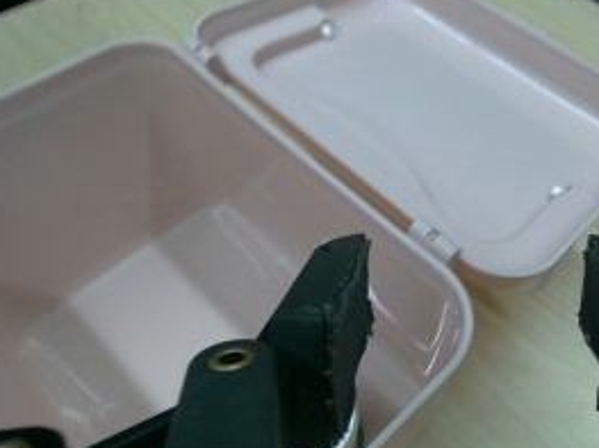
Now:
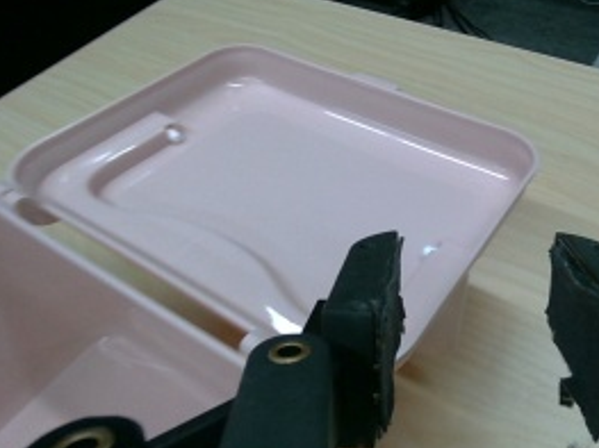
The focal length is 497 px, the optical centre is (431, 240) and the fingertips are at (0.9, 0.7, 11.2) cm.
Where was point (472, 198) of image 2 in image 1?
out of view
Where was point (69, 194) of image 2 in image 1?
[237, 62]
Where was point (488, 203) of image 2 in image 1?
out of view
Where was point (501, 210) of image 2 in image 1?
out of view
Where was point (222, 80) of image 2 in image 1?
out of view
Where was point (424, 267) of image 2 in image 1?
[553, 205]
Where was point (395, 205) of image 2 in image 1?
[526, 146]
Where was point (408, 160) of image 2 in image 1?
[541, 107]
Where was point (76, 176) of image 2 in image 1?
[242, 47]
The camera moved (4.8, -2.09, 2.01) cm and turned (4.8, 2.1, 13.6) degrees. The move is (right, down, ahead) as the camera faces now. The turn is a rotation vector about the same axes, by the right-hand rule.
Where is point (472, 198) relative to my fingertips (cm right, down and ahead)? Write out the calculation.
In image 1: out of view, so can't triangulate
Estimated depth ≈ 24.8 cm
Right of the camera = (x - centre x) × depth / focal length = (472 - 431) × 24.8 / 497 = 2.0 cm
Down from the camera = (y - centre y) × depth / focal length = (198 - 240) × 24.8 / 497 = -2.1 cm
From the fingertips = (right, down, depth) - fingertips = (2.0, -2.1, 24.8) - (0.9, 0.7, 11.2) = (1.1, -2.8, 13.6) cm
Between the fingers? no
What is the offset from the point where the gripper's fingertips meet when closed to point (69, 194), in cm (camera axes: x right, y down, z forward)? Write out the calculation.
In image 1: (237, 62)
Lens distortion: small
Without the rotation = (237, 62) rotated by (-4.8, -2.1, -13.6) degrees = (189, 157)
Shift in x = 189 - 69 = 120 px
Pixels from centre = 189 - 431 = -242 px
Depth = (focal length × move right - pixels from centre × move ahead) / shift = (497 × 4.8 - (-242) × 2.01) / 120 = (2385.6 - (-486.42)) / 120 = 2872.02 / 120 = 23.9 cm
Right of the camera ≈ -17.6 cm
Down from the camera ≈ -2.2 cm
From the fingertips = (right, down, depth) - fingertips = (-17.6, -2.2, 23.9) - (0.9, 0.7, 11.2) = (-18.5, -2.9, 12.7) cm
Between the fingers? no
